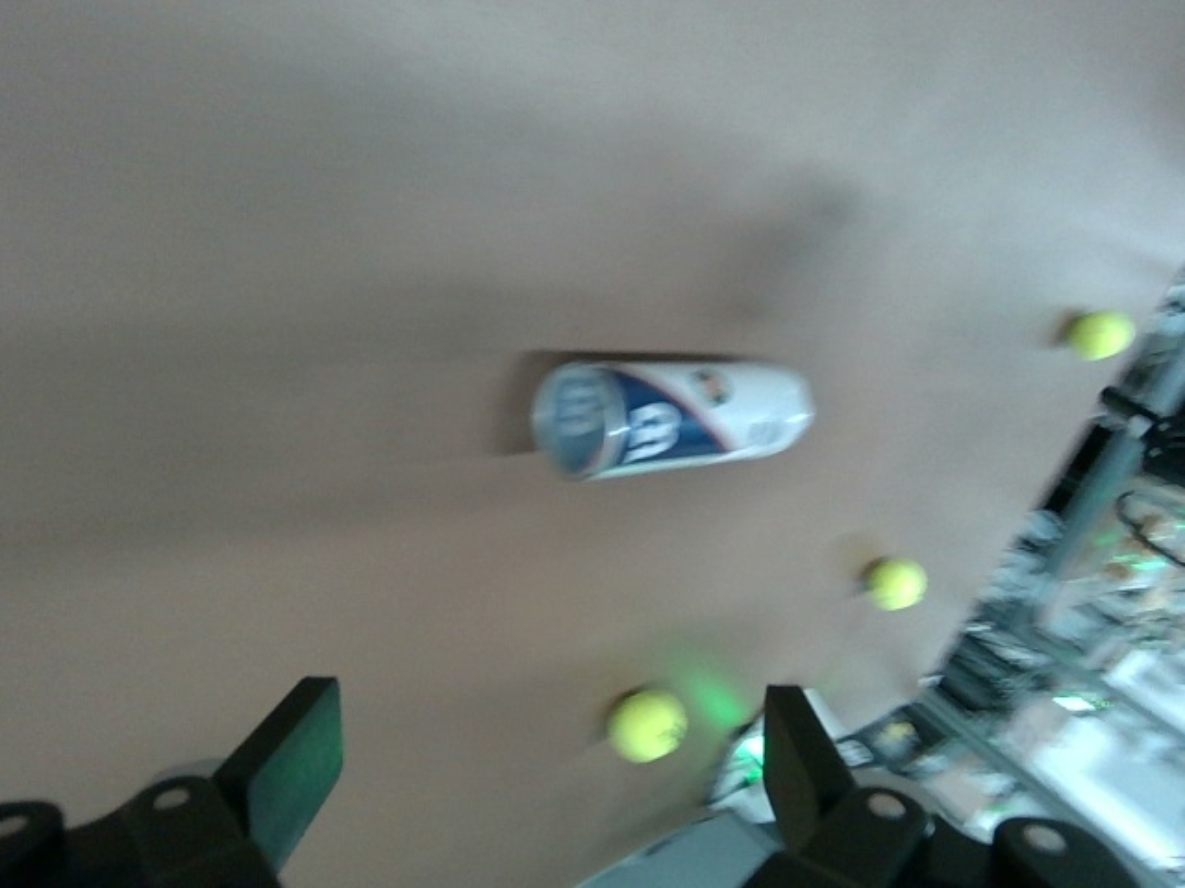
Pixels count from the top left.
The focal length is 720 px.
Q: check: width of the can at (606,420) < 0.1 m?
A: Yes.
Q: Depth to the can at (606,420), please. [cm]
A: About 42.7 cm.
